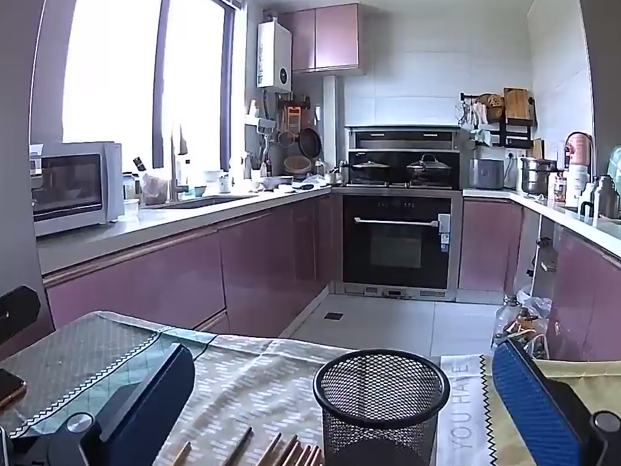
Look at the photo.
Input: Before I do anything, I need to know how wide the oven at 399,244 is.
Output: 2.5 feet
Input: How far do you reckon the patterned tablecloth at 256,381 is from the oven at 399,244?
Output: 7.3 feet
